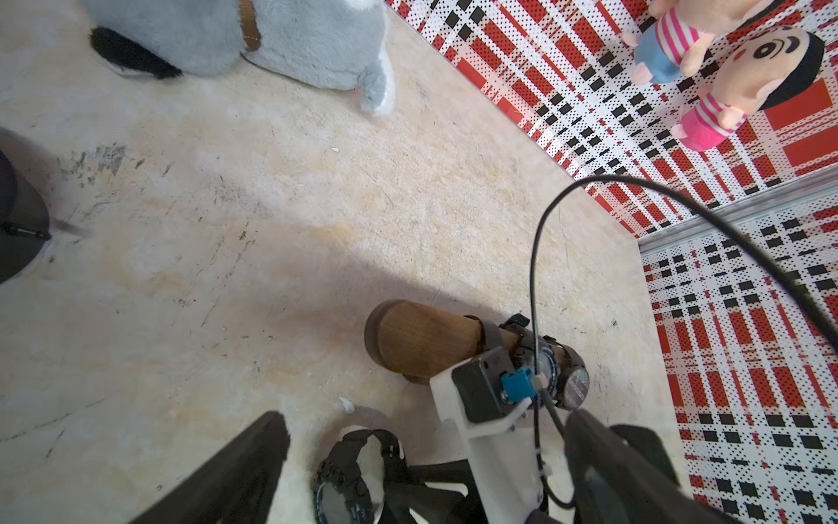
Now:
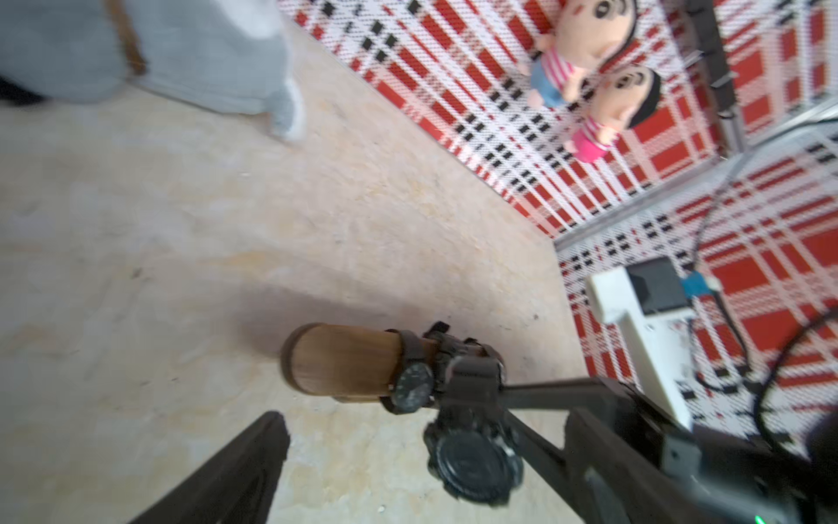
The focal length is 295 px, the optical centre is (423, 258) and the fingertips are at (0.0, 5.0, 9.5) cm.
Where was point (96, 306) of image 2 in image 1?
[211, 261]
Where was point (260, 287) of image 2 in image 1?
[344, 259]
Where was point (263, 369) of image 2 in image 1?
[344, 338]
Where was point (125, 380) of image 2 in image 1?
[231, 331]
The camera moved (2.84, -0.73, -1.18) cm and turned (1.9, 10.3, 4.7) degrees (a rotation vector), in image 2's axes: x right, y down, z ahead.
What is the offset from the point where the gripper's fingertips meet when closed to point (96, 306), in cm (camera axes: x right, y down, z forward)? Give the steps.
Match in image 1: (211, 261)
Lens distortion: small
With the camera's turn undone = (211, 261) rotated by (-1.9, -10.3, -4.7) degrees = (119, 295)
Disparity in x = 119 - 96 = 23 px
Pixels from centre = 119 - 423 = -304 px
Depth = (focal length × move right - pixels from centre × move ahead) / disparity = (295 × 2.84 - (-304) × (-1.18)) / 23 = (837.8 - 358.72) / 23 = 479.08 / 23 = 20.8 cm
Right of the camera ≈ -23.2 cm
Down from the camera ≈ 3.1 cm
Offset = (right, down, depth) - fingertips = (-23.2, 3.1, 20.8) - (0.0, 5.0, 9.5) = (-23.2, -1.9, 11.3) cm
Between the fingers? no
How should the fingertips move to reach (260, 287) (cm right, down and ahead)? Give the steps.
Match in image 1: (344, 259)
Lens distortion: small
With the camera's turn undone = (344, 259) rotated by (-1.9, -10.3, -4.7) degrees = (284, 278)
Disparity in x = 284 - 260 = 24 px
Pixels from centre = 284 - 423 = -139 px
Depth = (focal length × move right - pixels from centre × move ahead) / disparity = (295 × 2.84 - (-139) × (-1.18)) / 24 = (837.8 - 164.02) / 24 = 673.78 / 24 = 28.1 cm
Right of the camera ≈ -15.6 cm
Down from the camera ≈ 2.6 cm
Offset = (right, down, depth) - fingertips = (-15.6, 2.6, 28.1) - (0.0, 5.0, 9.5) = (-15.6, -2.4, 18.6) cm
Between the fingers? no
